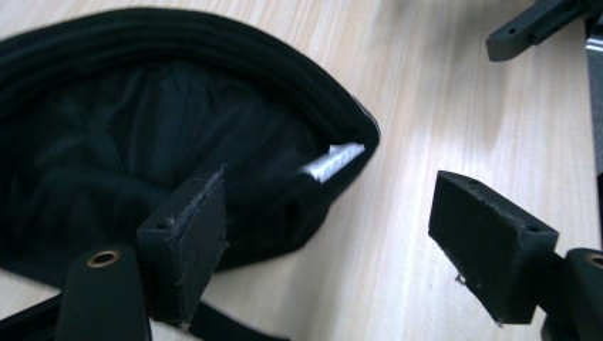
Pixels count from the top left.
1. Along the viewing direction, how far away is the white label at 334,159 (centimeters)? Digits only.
14.5
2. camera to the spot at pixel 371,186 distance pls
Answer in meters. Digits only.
0.201
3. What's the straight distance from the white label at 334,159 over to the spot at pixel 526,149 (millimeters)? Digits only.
153
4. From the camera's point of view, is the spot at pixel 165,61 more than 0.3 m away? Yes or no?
no
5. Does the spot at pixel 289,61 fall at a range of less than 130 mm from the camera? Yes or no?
no
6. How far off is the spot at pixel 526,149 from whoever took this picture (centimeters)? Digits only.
20.9
